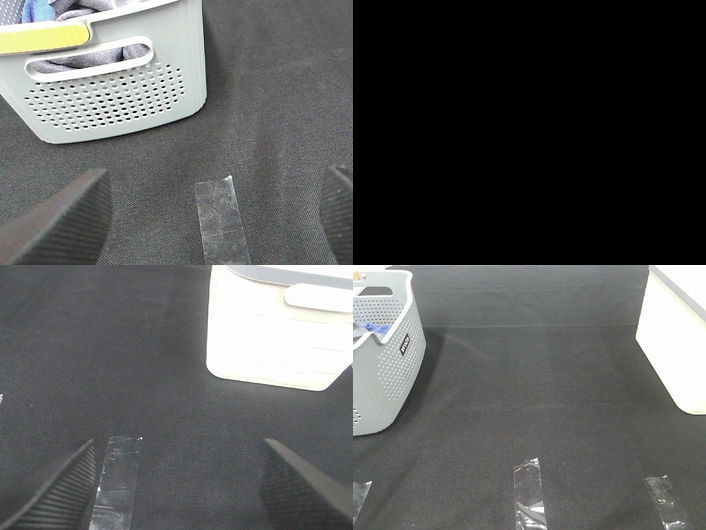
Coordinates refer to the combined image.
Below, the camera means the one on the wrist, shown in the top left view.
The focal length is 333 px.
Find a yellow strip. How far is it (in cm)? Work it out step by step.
Position in the image: (44, 38)
Endpoints: (44, 22), (47, 51)
Apparent span = sqrt((47 - 44)**2 + (51 - 22)**2) = 29 px
True span ~ 2.5 cm
Depth = focal length * true span / apparent span = 333 * 2.5 / 29 = 28.7 cm
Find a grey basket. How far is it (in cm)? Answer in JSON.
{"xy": [116, 101], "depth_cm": 38.2}
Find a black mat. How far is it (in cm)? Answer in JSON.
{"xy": [305, 57], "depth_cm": 52.3}
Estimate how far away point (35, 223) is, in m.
0.08
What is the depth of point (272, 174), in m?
0.40
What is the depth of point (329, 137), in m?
0.43
